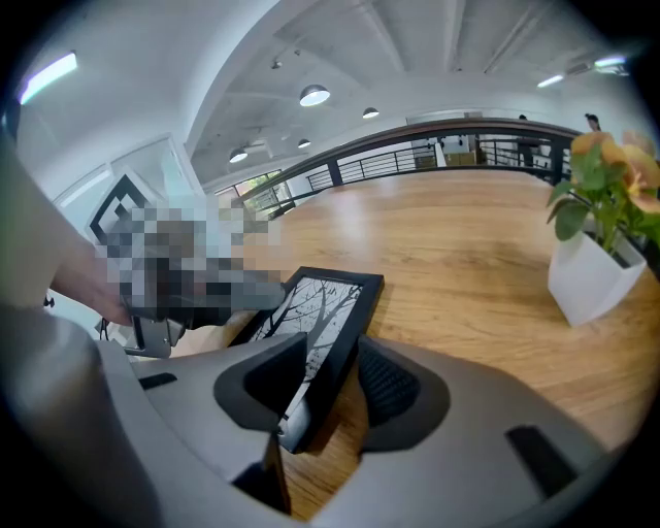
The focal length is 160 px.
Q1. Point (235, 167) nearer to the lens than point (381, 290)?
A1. no

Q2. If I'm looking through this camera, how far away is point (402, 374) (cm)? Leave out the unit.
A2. 6.1

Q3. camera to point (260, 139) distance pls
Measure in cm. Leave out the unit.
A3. 374.4

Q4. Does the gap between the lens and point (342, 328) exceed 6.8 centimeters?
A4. yes

